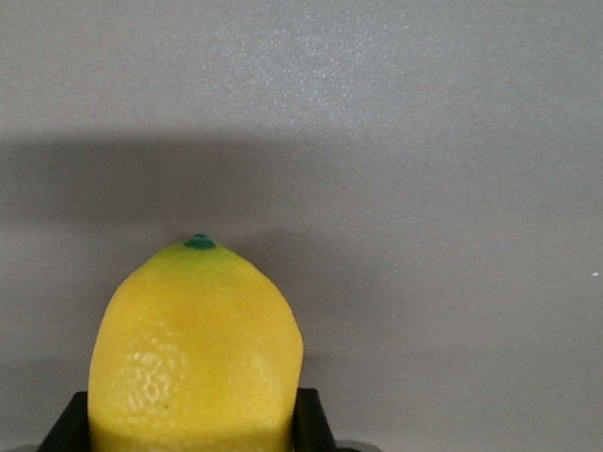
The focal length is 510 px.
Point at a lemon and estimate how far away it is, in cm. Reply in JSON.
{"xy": [194, 369], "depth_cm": 12.0}
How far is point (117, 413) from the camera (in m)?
0.124
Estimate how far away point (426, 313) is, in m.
0.174
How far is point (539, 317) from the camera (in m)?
0.174
